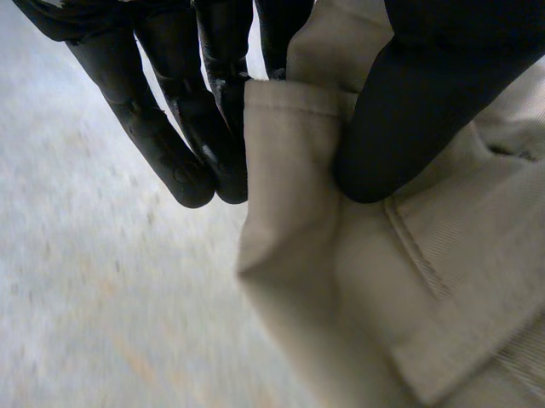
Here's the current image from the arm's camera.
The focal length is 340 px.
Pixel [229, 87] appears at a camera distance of 0.14 metres.
